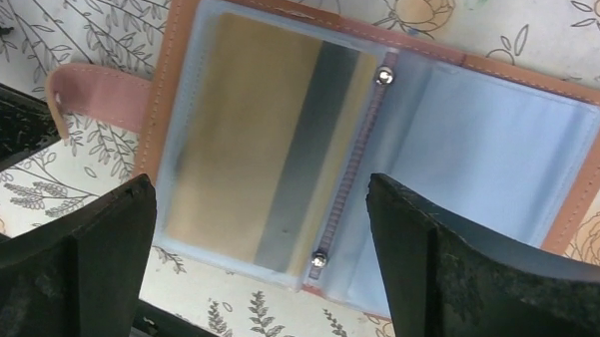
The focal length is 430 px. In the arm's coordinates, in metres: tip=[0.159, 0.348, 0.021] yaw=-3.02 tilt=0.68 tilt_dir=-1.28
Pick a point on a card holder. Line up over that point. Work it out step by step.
Card holder: at (304, 101)
Spot straight below the gripper: (263, 179)
Error right in the image ≈ 0.015 m
Error up in the image ≈ 0.028 m
Image right, in the arm's axes = (cos(yaw), sin(yaw)) = (cos(-3.02), sin(-3.02)) = (-0.993, -0.121)
Image up, in the arm's axes = (-sin(yaw), cos(yaw)) = (0.121, -0.993)
Move = error right × image right + error up × image up = 0.015 × (-0.993, -0.121) + 0.028 × (0.121, -0.993) = (-0.012, -0.030) m
New position = tip + move = (0.159, 0.348) + (-0.012, -0.030) = (0.147, 0.318) m
Distance to move = √((-0.012)² + (-0.030)²) = 0.032 m
Lined up before moving (within 0.02 m)? 0.032 ≥ 0.02, so no
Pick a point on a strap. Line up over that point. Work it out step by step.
Strap: at (93, 91)
Spot straight below the gripper: (263, 179)
Error right in the image ≈ -0.067 m
Error up in the image ≈ 0.030 m
Image right, in the arm's axes = (cos(yaw), sin(yaw)) = (cos(-3.02), sin(-3.02)) = (-0.993, -0.121)
Image up, in the arm's axes = (-sin(yaw), cos(yaw)) = (0.121, -0.993)
Move = error right × image right + error up × image up = -0.067 × (-0.993, -0.121) + 0.030 × (0.121, -0.993) = (0.070, -0.022) m
New position = tip + move = (0.159, 0.348) + (0.070, -0.022) = (0.229, 0.326) m
Distance to move = √(0.070² + (-0.022)²) = 0.073 m
Lined up before moving (within 0.02 m)? 0.073 ≥ 0.02, so no
